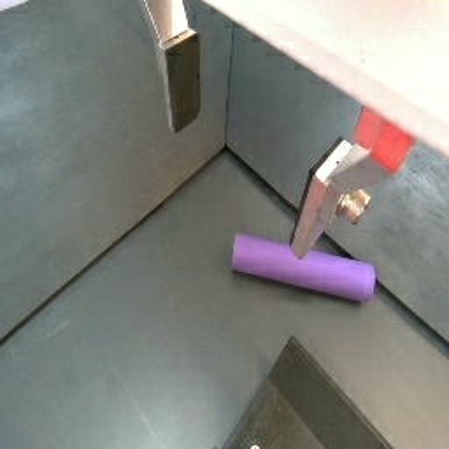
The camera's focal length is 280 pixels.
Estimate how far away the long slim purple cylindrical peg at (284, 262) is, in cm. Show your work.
Actual span ≈ 14.7 cm
Opposite edges: (234, 250), (373, 285)
Span in the image = √((373 − 234)² + (285 − 250)²) = 143 px
Distance = focal length × actual span ÷ span in the image = 280 × 14.7 ÷ 143 = 28.8 cm
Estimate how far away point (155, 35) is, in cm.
15.1
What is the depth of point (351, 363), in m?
0.275
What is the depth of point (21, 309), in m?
0.285
